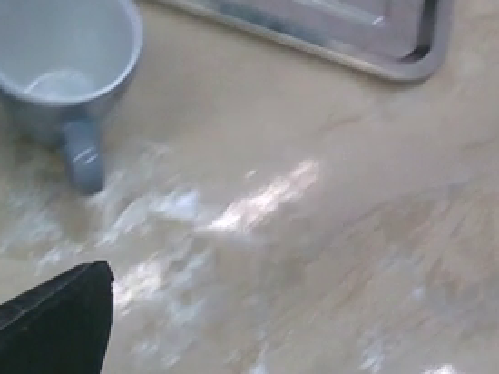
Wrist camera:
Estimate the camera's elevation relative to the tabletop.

approximately 37.8 centimetres

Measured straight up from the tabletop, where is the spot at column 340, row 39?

approximately 0.0 centimetres

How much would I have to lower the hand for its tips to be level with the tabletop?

approximately 23.7 centimetres

